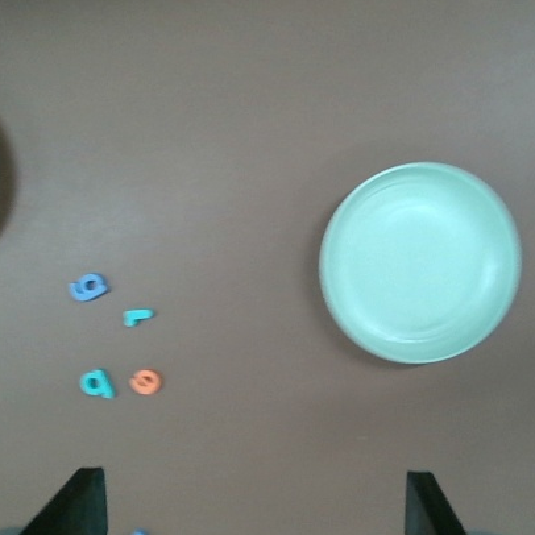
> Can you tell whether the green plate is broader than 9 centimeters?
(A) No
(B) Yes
B
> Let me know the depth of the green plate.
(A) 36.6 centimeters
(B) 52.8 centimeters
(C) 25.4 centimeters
B
